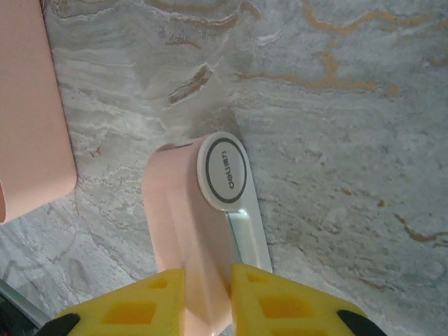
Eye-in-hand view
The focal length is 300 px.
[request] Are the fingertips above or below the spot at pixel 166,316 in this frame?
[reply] In the frame, the fingertips are above the spot at pixel 166,316.
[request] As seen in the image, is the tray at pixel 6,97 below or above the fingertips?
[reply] In the image, the tray at pixel 6,97 is above the fingertips.
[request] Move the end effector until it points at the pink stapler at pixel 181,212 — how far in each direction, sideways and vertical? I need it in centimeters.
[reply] 0.8 cm left and 2.2 cm up to line up with the pink stapler at pixel 181,212.
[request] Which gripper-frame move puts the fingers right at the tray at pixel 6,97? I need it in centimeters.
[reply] Should be 10.2 cm left, 4.0 cm up and 8.2 cm forward.
